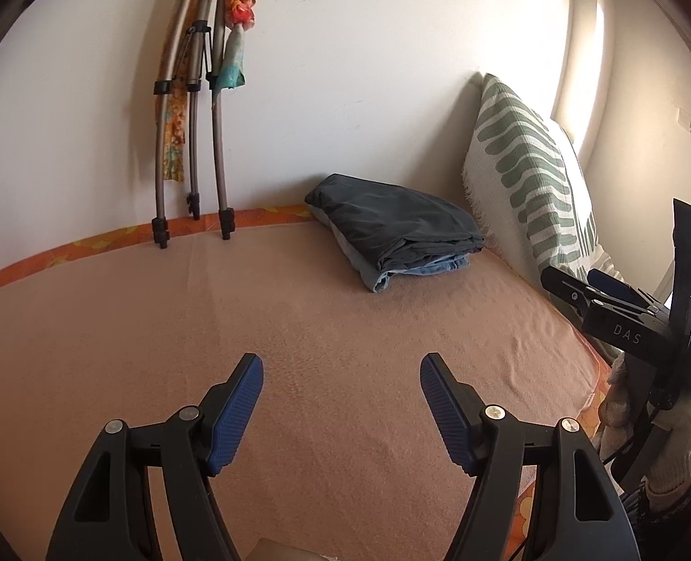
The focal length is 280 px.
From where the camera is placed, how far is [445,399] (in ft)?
0.270

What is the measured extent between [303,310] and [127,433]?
0.871 ft

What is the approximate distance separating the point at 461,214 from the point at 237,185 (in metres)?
0.402

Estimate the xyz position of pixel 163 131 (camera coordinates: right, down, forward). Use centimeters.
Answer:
(-23.9, -19.9, 27.0)

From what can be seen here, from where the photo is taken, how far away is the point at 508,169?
1.662 feet

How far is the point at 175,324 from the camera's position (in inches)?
10.44

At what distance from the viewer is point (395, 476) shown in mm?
186

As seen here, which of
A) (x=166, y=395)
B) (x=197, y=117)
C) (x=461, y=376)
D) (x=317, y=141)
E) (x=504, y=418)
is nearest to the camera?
(x=504, y=418)

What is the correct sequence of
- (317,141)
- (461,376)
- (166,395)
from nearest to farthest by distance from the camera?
(166,395), (461,376), (317,141)

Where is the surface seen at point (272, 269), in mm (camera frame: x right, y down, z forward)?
(-99, -15, 368)

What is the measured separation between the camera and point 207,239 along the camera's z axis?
398 mm

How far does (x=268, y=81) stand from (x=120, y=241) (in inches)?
14.54

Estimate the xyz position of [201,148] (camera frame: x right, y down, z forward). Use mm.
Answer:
(-234, -216, 375)

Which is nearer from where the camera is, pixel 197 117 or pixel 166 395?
pixel 166 395

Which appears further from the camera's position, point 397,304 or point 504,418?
point 397,304

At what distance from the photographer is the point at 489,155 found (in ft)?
1.730

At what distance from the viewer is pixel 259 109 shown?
395 millimetres

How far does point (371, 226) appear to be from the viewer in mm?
371

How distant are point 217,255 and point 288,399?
0.796ft

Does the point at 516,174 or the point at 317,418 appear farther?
the point at 516,174

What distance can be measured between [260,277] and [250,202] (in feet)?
0.714

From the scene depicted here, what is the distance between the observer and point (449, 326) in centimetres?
34.0

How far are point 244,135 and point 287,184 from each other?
0.432 ft
